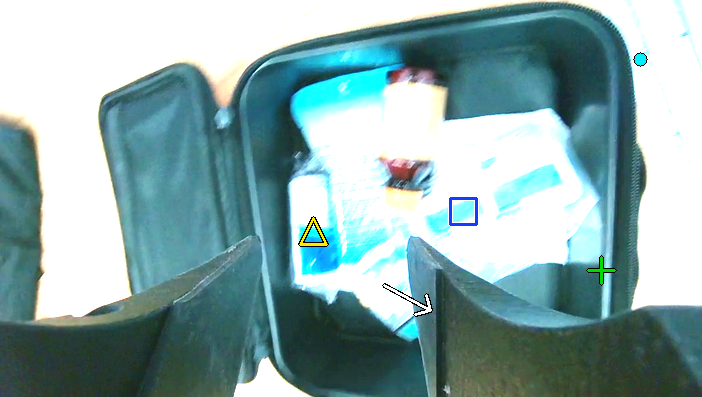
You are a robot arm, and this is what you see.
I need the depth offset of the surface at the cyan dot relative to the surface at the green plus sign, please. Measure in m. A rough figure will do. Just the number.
0.04
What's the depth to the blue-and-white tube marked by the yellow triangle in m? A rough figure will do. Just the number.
0.27
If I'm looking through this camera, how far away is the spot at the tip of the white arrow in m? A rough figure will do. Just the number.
0.10
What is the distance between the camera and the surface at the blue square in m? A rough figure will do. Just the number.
0.25
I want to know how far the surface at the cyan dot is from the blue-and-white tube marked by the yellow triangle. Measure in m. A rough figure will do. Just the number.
0.26
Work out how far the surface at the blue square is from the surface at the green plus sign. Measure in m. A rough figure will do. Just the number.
0.08
